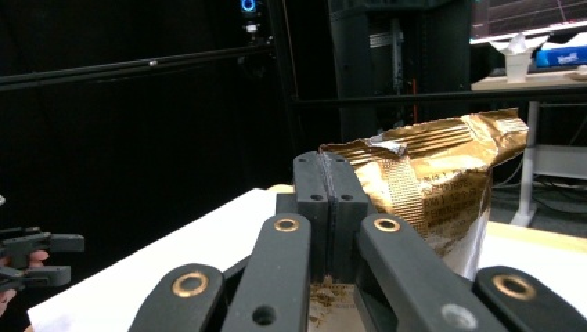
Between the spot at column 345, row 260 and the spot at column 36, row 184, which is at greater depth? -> The spot at column 36, row 184.
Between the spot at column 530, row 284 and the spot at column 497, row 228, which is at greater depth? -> The spot at column 497, row 228.
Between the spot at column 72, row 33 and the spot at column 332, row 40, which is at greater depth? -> The spot at column 332, row 40.
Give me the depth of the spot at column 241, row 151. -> 146.2cm.
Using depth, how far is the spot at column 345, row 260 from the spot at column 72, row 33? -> 121.8cm.
